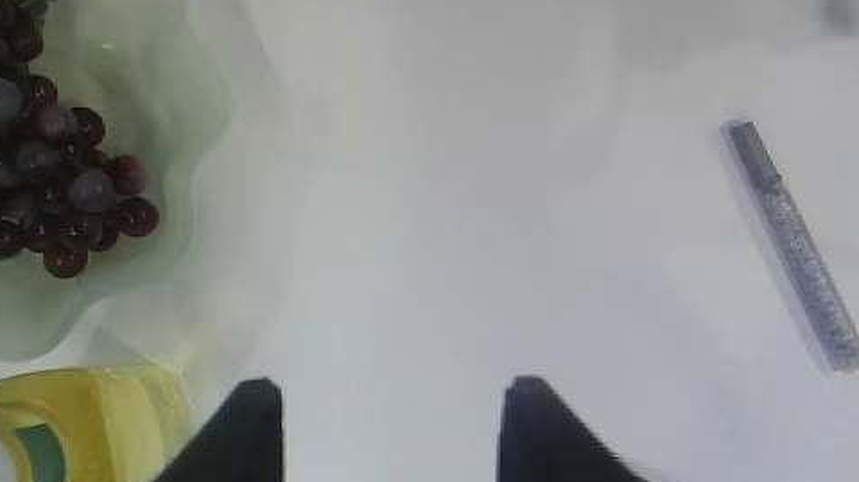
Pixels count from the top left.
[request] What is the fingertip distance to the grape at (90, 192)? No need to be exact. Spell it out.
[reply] two hundred seventy-nine millimetres
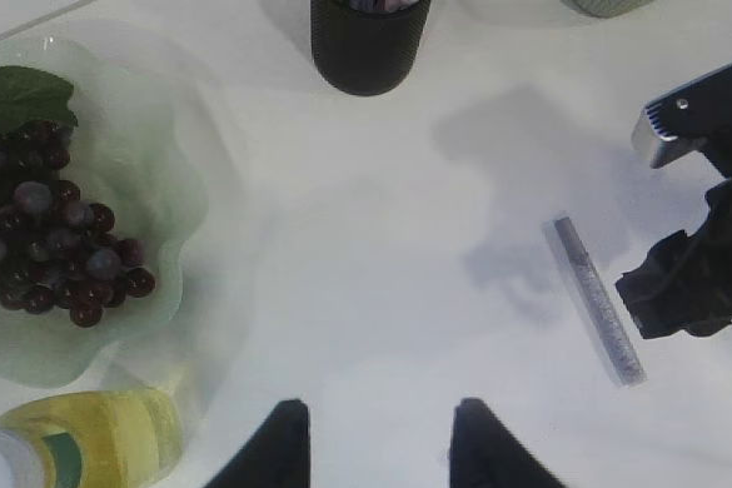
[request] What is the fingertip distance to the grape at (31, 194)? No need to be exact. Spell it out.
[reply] three hundred eight millimetres
